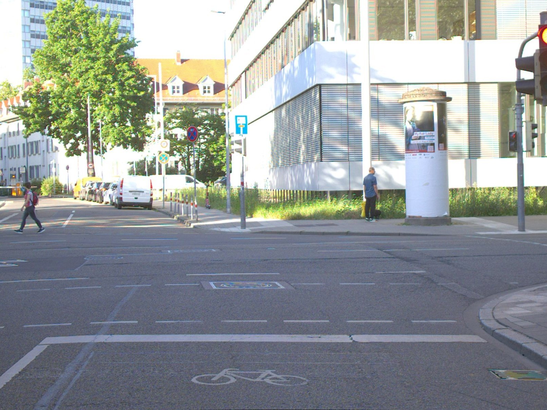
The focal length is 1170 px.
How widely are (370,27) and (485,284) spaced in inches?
1230

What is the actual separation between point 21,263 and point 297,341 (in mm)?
11975

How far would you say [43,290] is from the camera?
16.7 metres

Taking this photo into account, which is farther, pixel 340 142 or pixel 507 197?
pixel 340 142

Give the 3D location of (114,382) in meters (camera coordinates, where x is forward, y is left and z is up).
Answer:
(9.03, 1.22, -1.36)

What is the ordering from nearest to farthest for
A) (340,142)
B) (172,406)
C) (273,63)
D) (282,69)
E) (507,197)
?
(172,406) → (507,197) → (340,142) → (282,69) → (273,63)

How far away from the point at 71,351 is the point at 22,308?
403cm

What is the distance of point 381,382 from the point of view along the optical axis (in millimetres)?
9093

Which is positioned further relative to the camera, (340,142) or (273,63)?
(273,63)

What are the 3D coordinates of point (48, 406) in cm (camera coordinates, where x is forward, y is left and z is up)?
(816, 156, -139)

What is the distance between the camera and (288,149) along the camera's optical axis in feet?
203

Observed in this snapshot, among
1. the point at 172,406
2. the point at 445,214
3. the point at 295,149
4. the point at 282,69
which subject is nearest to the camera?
the point at 172,406

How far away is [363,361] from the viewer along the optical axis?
1011 cm

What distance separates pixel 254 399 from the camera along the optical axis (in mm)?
8405

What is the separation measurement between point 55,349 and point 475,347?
396 cm

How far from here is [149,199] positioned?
62893 mm

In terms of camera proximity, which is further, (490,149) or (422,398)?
(490,149)

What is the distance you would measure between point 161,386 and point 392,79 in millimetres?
39232

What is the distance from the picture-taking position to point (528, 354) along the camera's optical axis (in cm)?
1080

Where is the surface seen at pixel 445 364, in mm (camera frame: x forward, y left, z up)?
(10188, -1496, -1375)

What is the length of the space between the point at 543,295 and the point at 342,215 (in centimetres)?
2526

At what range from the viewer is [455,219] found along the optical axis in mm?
36153

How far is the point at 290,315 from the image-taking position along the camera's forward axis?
13.3 m
